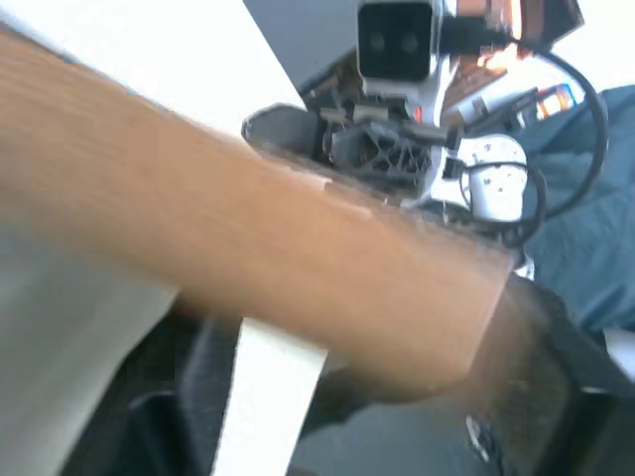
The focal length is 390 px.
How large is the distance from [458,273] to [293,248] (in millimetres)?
26

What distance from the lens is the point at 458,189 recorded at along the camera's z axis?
0.983 feet

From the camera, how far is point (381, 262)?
0.191 feet

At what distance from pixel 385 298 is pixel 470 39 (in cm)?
17.3

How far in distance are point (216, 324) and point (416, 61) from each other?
0.585ft

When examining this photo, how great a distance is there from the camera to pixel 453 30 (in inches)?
7.22

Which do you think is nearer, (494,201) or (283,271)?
(283,271)

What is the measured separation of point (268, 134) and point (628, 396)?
0.478ft

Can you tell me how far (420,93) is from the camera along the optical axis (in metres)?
0.20

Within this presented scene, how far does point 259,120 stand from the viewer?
165mm

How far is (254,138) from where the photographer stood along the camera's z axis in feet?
0.52

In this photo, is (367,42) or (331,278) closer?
(331,278)

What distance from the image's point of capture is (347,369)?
67 mm

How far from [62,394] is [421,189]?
0.552 ft

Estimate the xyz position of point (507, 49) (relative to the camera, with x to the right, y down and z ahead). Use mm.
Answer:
(92, -92, 186)

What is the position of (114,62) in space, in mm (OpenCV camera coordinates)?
(-133, -116, 255)

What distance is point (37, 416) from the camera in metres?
0.14

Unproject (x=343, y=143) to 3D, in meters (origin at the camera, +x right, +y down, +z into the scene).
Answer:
(0.011, -0.039, 0.158)

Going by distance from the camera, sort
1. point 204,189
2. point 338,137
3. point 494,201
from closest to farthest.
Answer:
1. point 204,189
2. point 338,137
3. point 494,201

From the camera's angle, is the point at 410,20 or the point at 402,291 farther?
the point at 410,20

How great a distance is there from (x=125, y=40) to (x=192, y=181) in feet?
0.93

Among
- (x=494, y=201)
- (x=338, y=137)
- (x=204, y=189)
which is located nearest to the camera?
(x=204, y=189)

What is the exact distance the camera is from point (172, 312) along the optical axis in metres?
0.07
